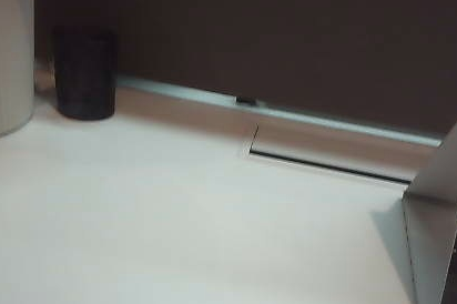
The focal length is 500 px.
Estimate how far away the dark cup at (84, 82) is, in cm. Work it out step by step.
Physical size ~ 11.1 cm
Edges: (84, 27), (84, 119)
Size in pixels = 119 - 27 = 92 px
Depth = focal length * physical size / size in pixels = 500 * 11.1 / 92 = 60.3 cm
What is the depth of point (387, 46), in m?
0.64
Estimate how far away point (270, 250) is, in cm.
45.6
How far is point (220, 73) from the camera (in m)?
0.71
